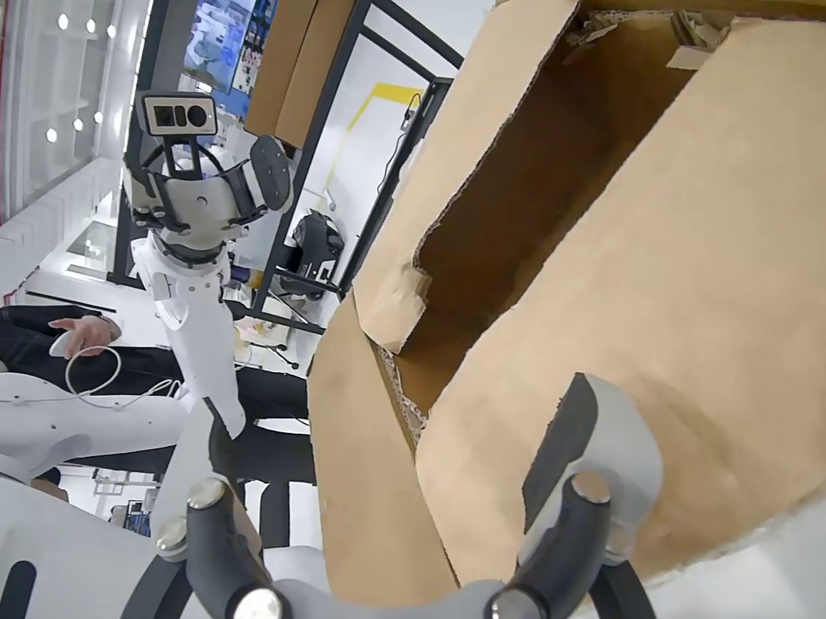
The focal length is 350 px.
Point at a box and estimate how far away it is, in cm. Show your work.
Location: (313, 12)
Opposite edges: (264, 47), (330, 68)
Size in pixels = √((330 − 264)² + (68 − 47)²) = 69 px
True size ≈ 13.7 cm
Distance = focal length × true size / size in pixels = 350 × 13.7 / 69 = 69.5 cm
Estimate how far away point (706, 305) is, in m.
0.103
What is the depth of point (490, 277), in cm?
36.8
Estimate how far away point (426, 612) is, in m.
0.059
